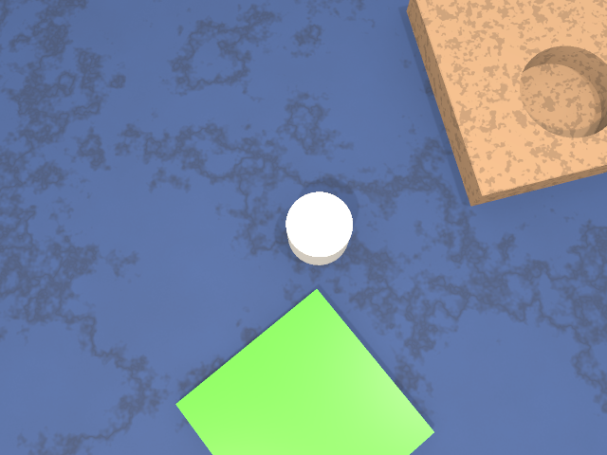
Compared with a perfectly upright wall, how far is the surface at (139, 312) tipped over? 90°
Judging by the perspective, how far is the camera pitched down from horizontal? 77°
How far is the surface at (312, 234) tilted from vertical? 90°
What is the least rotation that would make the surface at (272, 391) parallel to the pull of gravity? 90°
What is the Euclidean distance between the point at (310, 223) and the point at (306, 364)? 6cm
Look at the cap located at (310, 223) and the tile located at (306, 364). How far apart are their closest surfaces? 1cm
